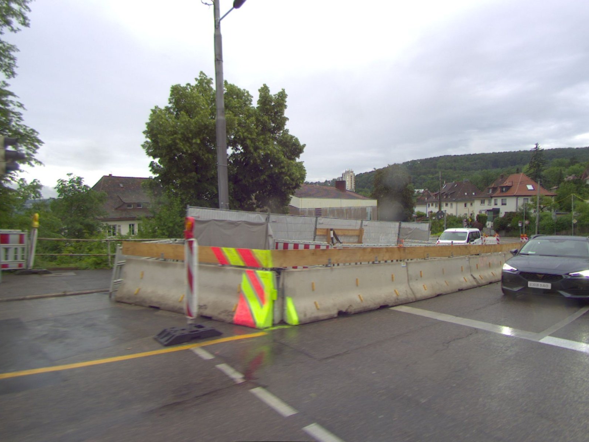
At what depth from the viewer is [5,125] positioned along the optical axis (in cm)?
1016

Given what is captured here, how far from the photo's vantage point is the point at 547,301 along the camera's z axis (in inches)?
335

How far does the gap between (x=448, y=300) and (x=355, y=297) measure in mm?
3433

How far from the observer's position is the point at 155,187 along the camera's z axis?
47.3 ft

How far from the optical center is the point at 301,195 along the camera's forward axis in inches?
1227

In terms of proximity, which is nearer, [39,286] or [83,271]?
[39,286]

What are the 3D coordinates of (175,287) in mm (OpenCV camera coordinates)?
(-2154, 1141, 6405)

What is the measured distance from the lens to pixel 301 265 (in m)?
6.12

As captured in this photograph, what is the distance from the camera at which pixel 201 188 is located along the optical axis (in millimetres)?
14107

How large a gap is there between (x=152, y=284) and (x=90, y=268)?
5238 mm

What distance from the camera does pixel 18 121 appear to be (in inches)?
398

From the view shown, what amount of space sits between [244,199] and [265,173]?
8.00ft

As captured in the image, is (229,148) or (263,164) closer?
(263,164)

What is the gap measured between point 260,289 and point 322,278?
1.29 metres

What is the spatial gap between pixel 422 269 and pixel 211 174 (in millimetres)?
8463

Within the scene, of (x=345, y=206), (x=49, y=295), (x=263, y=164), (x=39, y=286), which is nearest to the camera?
(x=49, y=295)

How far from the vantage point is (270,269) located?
222 inches

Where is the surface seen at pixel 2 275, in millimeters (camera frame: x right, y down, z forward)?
(-7273, 1311, 8644)

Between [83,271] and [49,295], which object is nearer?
[49,295]

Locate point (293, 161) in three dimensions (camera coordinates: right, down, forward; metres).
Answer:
(-0.06, -2.74, 17.31)

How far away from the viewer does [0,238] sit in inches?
341

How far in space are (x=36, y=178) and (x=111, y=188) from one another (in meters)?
35.9

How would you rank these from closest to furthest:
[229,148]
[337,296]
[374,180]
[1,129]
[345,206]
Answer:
[337,296] < [1,129] < [229,148] < [345,206] < [374,180]
